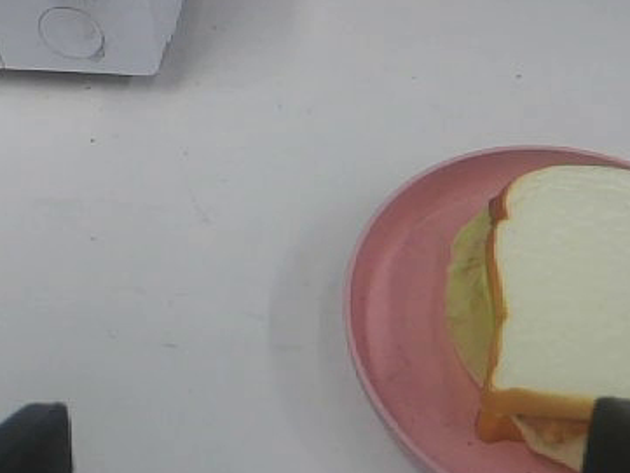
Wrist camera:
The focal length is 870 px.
* **pink plate in frame:** Yes.
